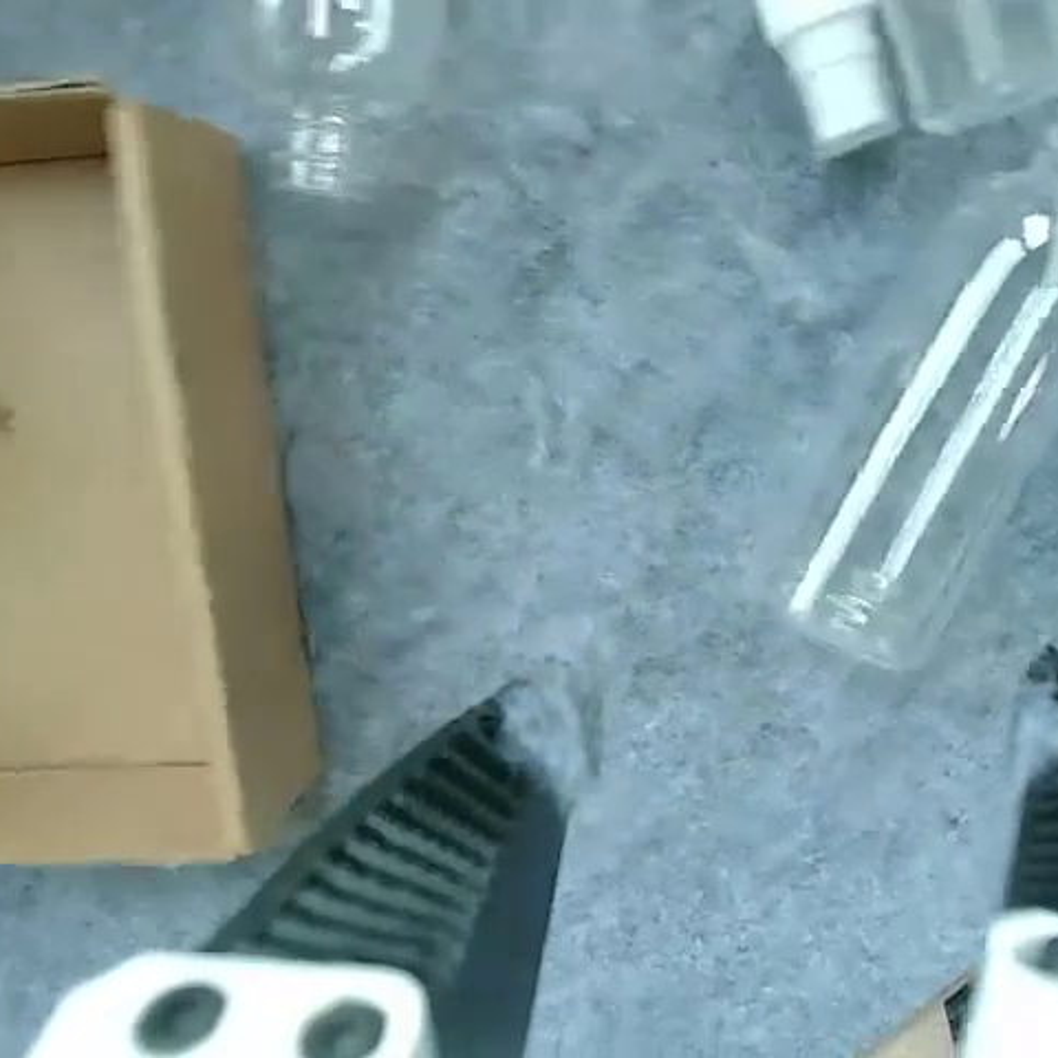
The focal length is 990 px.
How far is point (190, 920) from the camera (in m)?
0.274
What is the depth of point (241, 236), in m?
0.228
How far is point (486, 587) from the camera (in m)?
0.239
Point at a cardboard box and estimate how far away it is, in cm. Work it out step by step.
Location: (177, 441)
Opposite edges: (132, 102), (132, 860)
Size in the image = 860 - 102 = 758 px
True size ≈ 15.5 cm
Distance = focal length · true size / size in the image = 990 · 15.5 / 758 = 20.2 cm
